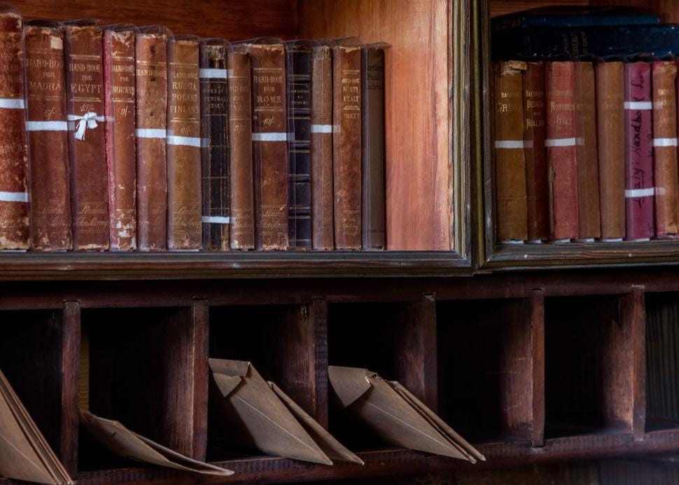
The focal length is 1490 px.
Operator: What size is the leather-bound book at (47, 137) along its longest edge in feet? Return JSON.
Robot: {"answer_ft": 0.6}
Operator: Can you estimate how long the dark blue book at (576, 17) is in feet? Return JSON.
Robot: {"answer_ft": 0.5}
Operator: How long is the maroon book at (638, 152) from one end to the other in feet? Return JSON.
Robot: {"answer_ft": 0.5}
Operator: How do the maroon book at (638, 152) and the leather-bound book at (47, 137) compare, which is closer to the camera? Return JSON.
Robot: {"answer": "leather-bound book"}
